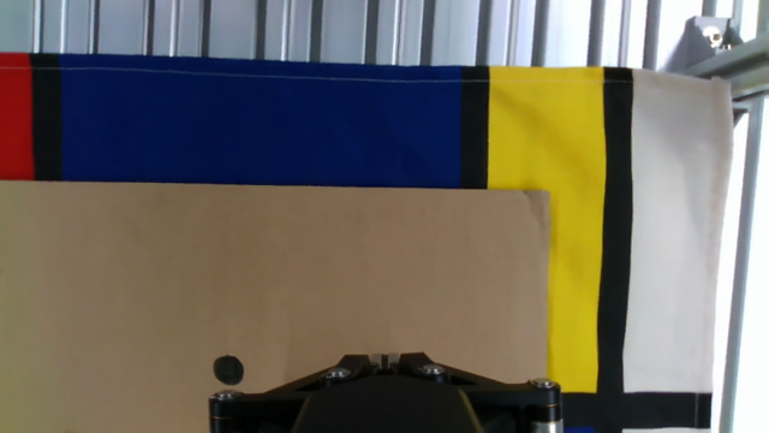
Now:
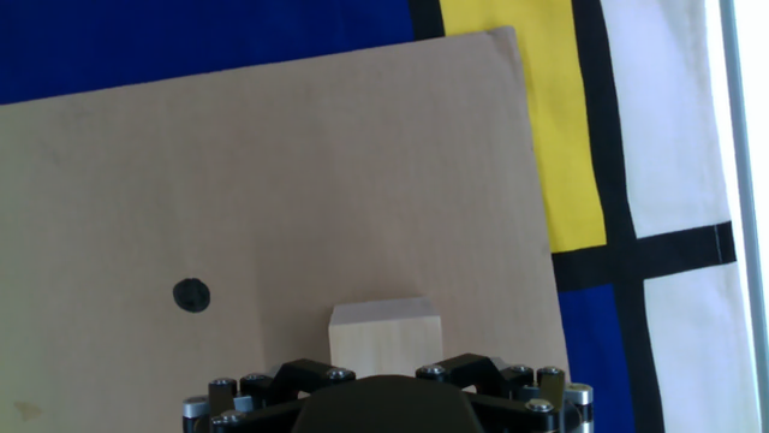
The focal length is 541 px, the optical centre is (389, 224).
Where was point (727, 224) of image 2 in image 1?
[708, 395]
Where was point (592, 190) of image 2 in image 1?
[592, 344]
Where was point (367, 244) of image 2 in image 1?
[385, 355]
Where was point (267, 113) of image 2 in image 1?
[320, 228]
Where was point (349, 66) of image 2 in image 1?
[398, 200]
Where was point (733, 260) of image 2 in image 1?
[707, 427]
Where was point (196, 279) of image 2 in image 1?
[234, 357]
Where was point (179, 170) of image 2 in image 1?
[237, 263]
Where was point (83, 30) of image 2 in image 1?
[178, 130]
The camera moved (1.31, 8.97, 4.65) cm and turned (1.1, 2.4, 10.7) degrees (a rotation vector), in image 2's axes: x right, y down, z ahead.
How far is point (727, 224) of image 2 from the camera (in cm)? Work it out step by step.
Match in image 1: (708, 395)
Lens distortion: small
Corrected for the turn = (708, 395) rotated by (-1.1, -2.4, -10.7) degrees = (706, 343)
Shift in y = 343 - 224 = 119 px
Pixels from centre = 343 - 224 = 119 px
Depth = (focal length · move down - pixels from centre · move ahead) / shift = (541 · 8.97 - 119 · 4.65) / 119 = (4852.77 - 553.35) / 119 = 4299.42 / 119 = 36.1 cm
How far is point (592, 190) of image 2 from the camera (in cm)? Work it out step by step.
Match in image 1: (592, 344)
Lens distortion: small
Corrected for the turn = (592, 344) rotated by (-1.1, -2.4, -10.7) degrees = (587, 316)
Shift in y = 316 - 190 = 126 px
Pixels from centre = 316 - 224 = 92 px
Depth = (focal length · move down - pixels from centre · move ahead) / shift = (541 · 8.97 - 92 · 4.65) / 126 = (4852.77 - 427.8) / 126 = 4424.97 / 126 = 35.1 cm
